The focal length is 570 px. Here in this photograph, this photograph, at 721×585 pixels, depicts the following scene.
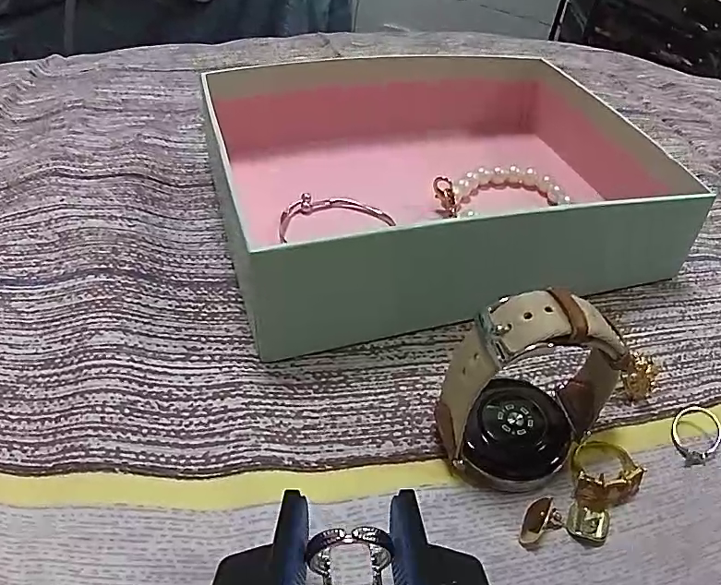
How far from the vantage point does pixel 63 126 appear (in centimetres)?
29.4

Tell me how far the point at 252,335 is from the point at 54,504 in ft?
0.278

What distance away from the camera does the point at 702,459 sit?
0.556 ft

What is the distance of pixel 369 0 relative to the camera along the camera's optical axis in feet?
4.377

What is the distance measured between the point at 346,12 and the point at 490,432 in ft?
3.721

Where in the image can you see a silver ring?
(698, 435)

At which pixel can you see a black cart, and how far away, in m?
[698,5], 0.736 m

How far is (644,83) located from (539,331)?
17.73 inches

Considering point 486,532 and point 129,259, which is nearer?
point 486,532

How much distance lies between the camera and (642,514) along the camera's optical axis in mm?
153

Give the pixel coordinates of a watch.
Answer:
[517,400]

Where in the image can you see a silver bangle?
(332,215)

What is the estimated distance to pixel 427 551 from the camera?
0.095 meters

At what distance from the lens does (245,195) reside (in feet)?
0.859

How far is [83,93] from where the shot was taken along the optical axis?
33.3 centimetres

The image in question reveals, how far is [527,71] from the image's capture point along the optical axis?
1.033 feet

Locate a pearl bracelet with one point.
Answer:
[498, 185]

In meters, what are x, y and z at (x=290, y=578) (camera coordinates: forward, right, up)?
(0.088, -0.012, -0.048)

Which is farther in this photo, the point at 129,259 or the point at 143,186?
the point at 143,186

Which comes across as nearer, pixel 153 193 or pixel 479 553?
pixel 479 553

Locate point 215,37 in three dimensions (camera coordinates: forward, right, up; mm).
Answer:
(807, -221, 405)

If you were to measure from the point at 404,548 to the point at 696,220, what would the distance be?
0.204 metres
